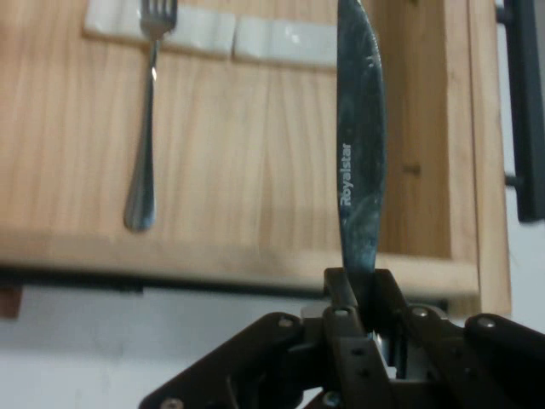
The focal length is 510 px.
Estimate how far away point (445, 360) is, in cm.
10.8
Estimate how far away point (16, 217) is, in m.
0.368
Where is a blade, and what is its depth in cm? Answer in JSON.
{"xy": [358, 161], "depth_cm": 17.4}
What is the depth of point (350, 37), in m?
0.173
